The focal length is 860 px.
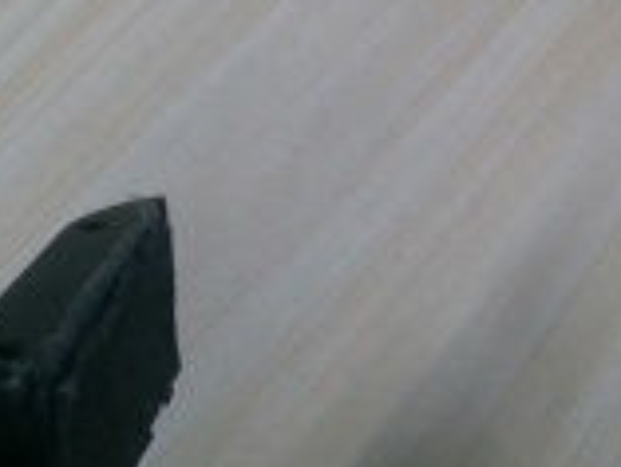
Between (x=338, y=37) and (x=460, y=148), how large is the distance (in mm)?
35

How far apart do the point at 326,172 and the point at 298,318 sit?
1.14 inches

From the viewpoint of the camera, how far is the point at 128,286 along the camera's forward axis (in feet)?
0.284

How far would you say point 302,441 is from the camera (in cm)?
14.1

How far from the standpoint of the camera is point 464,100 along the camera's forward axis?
6.57 inches

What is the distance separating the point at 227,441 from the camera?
142 millimetres

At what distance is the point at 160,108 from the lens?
16.7cm

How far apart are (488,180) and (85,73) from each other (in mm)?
81

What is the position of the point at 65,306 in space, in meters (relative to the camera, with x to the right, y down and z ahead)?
(-0.021, 0.006, 0.077)

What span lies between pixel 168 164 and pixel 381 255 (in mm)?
43

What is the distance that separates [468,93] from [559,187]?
0.026 metres

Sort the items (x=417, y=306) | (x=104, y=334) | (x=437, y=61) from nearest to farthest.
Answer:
(x=104, y=334), (x=417, y=306), (x=437, y=61)

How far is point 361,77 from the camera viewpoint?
0.556 feet

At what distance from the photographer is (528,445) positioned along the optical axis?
5.53 inches

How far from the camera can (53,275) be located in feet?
0.275

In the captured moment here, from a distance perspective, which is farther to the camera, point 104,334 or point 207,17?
point 207,17

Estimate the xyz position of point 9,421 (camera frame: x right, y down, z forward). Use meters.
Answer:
(-0.023, 0.015, 0.069)

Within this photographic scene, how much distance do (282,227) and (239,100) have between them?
0.028 meters

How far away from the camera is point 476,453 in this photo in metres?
0.140

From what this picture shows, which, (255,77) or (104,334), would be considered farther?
(255,77)

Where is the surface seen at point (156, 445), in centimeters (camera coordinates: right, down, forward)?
(-2.5, 3.4, 14.1)

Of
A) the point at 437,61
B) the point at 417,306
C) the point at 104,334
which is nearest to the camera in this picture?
the point at 104,334

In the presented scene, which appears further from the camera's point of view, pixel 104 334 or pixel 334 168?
pixel 334 168
